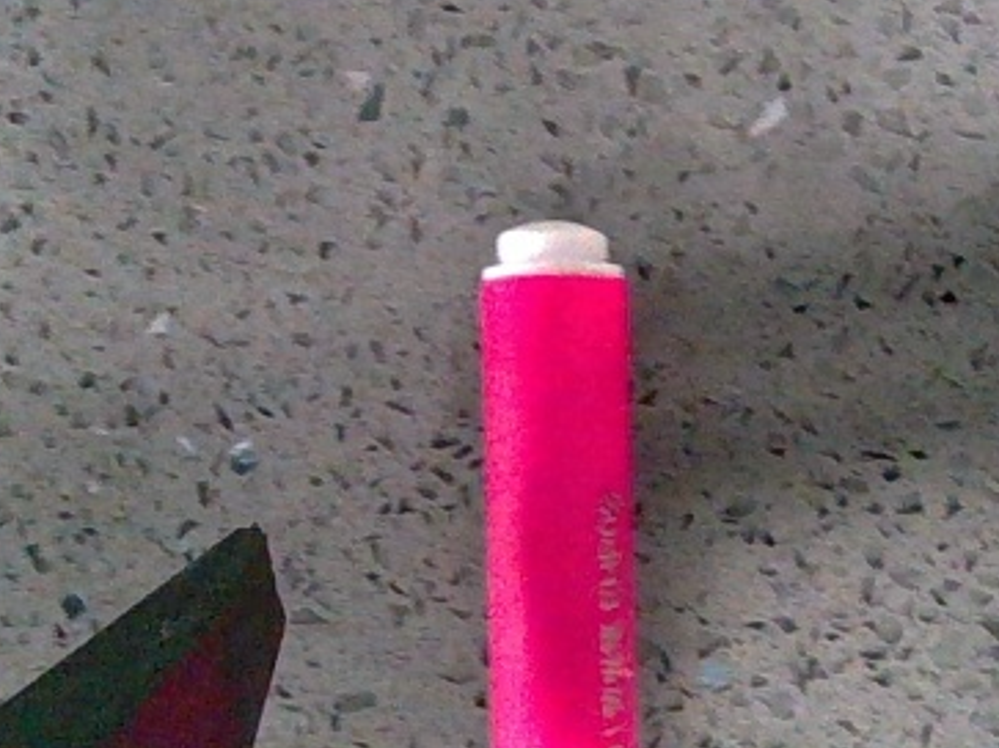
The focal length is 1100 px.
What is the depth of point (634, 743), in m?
0.11
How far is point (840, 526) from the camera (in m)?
0.12
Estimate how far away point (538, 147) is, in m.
0.12
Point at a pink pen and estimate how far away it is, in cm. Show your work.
Position in the image: (565, 691)
Opposite edges: (487, 597), (633, 594)
Size in pixels = √((633 − 487)² + (597 − 594)²) = 146 px
Actual size ≈ 1.5 cm
Depth = focal length × actual size / size in pixels = 1100 × 1.5 / 146 = 11.3 cm
